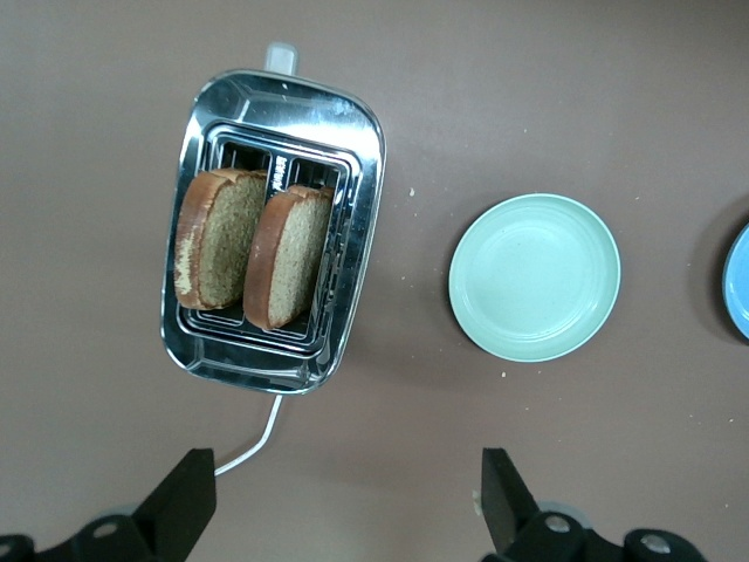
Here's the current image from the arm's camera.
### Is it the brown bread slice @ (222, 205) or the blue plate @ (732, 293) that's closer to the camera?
The brown bread slice.

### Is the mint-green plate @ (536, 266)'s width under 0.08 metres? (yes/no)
No

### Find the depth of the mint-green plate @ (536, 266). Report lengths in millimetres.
The camera is 535 millimetres from the mint-green plate @ (536, 266).

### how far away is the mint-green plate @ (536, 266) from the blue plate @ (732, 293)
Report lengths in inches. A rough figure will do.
The distance is about 9 inches.

